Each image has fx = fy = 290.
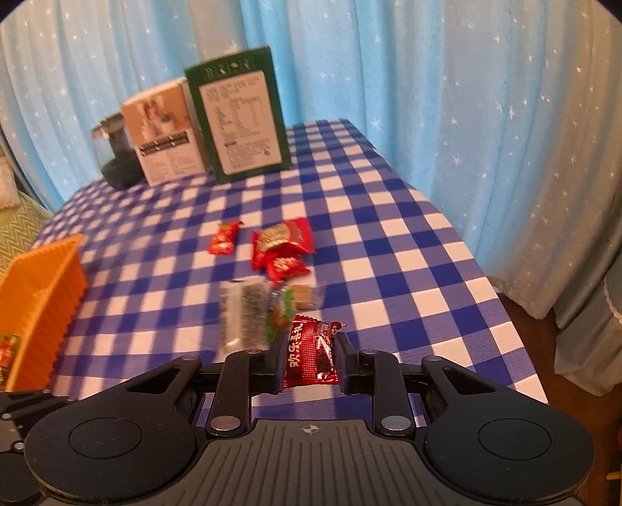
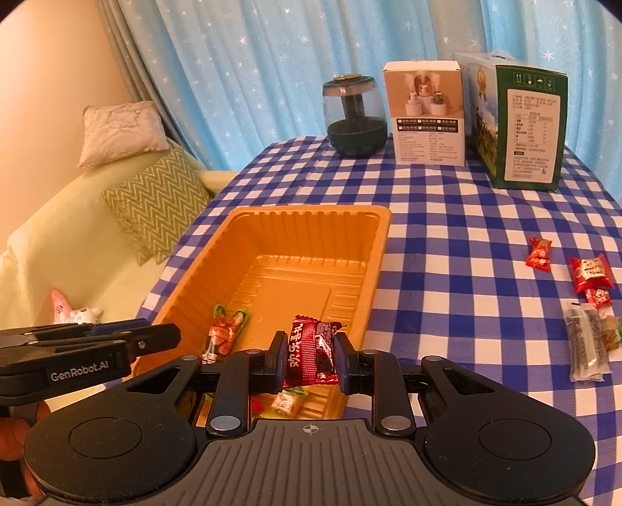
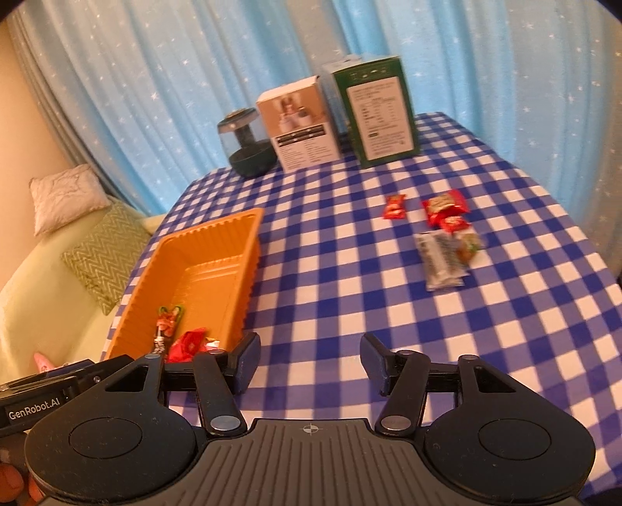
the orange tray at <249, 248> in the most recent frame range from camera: 37.1 cm
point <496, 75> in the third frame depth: 53.6 cm
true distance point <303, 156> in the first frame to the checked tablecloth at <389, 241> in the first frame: 26.3 cm
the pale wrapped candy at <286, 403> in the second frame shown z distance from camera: 23.2 cm
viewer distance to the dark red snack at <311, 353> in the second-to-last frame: 13.3 cm
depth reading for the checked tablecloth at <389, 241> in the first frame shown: 30.2 cm
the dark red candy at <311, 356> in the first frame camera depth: 13.1 cm
